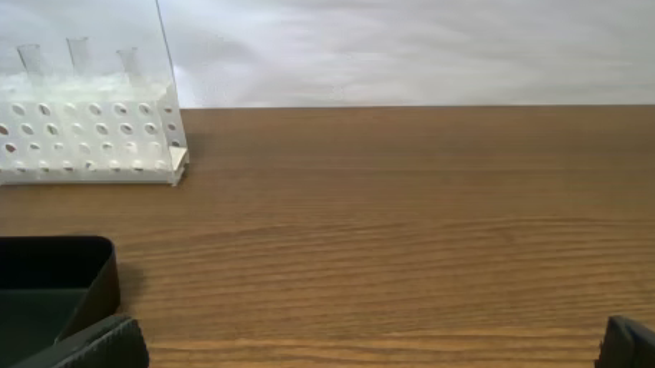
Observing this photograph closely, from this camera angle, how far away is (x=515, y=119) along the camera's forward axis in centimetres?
58.6

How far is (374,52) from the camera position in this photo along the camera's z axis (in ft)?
1.936

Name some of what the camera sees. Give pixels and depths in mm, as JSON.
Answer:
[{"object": "test tubes", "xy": [25, 56], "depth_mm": 603}]

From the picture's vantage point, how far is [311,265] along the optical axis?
0.367m

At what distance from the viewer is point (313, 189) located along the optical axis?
0.460m

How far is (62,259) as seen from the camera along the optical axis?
13.34 inches

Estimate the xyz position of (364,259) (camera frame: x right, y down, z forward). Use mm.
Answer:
(30, 61, 371)

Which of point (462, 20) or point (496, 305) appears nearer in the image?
point (496, 305)

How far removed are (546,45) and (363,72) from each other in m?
0.238

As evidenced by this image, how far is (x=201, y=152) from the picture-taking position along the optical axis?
53.2 cm

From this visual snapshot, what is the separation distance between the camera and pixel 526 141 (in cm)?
53.6

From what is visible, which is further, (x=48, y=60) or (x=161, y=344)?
(x=48, y=60)

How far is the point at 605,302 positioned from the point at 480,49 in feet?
1.213

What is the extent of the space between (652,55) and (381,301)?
52.9 centimetres

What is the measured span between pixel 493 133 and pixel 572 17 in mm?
179

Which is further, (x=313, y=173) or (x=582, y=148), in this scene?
(x=582, y=148)

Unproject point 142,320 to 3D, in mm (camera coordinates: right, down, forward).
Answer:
(-125, 93, 328)

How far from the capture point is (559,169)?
48.0cm
